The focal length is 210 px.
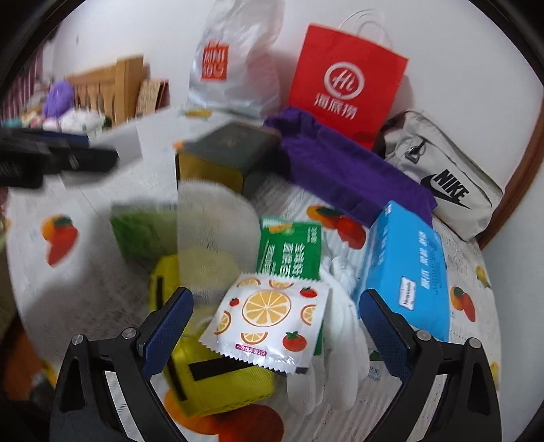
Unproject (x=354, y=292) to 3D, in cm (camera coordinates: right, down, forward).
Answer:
(7.5, 5.9, 18.7)

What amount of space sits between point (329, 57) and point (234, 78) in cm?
21.1

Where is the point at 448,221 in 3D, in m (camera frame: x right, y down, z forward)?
(0.390, -0.021, 0.356)

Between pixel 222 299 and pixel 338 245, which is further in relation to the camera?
pixel 338 245

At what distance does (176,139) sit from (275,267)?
0.986 ft

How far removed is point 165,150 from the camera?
11.09 inches

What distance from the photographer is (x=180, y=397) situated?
78mm

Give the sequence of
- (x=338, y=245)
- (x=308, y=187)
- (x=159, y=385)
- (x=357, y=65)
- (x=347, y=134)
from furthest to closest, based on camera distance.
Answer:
(x=347, y=134) → (x=357, y=65) → (x=308, y=187) → (x=338, y=245) → (x=159, y=385)

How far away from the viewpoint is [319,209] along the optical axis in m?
0.266

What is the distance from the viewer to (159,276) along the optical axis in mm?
116

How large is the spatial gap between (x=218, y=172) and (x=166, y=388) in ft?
0.605

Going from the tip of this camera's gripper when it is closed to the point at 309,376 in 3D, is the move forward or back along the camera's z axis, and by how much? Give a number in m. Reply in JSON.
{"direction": "back", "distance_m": 0.041}

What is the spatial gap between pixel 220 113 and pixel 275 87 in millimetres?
147

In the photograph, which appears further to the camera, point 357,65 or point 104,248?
point 357,65

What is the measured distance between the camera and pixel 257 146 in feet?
0.697

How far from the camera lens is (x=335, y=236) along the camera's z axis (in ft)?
0.793

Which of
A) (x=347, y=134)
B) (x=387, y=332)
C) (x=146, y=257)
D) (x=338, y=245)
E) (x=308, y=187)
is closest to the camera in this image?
(x=387, y=332)

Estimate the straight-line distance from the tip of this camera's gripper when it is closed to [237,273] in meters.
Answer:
0.032

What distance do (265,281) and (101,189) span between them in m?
0.242

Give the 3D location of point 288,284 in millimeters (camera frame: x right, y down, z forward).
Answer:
(8, 34, 130)

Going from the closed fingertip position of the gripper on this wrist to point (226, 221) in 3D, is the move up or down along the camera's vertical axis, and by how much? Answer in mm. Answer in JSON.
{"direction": "up", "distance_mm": 43}

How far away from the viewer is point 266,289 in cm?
12.7

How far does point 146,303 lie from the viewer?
13.4 centimetres

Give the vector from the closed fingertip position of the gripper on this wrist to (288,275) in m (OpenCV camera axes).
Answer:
(0.007, -0.006, 0.013)

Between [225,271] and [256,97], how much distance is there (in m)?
0.421

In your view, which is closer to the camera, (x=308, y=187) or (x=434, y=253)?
(x=434, y=253)

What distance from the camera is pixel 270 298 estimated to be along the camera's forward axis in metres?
0.120
